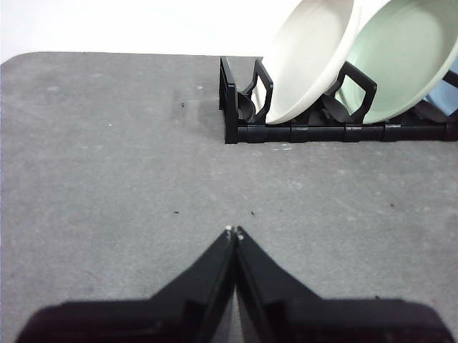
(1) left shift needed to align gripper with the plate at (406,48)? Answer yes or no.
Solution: no
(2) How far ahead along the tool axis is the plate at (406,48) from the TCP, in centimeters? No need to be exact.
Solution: 36
